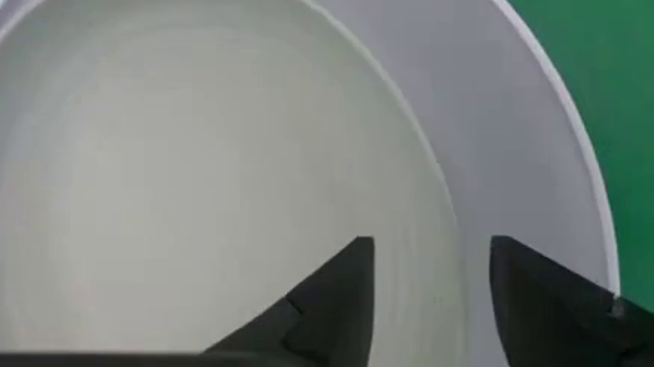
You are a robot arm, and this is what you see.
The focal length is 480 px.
(1) I'm checking: the spot at pixel (164,72) further than 25 cm from the camera? True or false?
Solution: false
(2) Distance of the spot at pixel (243,262) relative to the spot at pixel (14,297)?
Solution: 11.2 cm
(3) If you measured straight from the spot at pixel (433,226) to the spot at pixel (164,72) with a ruler, what would you get?
Solution: 11.8 cm
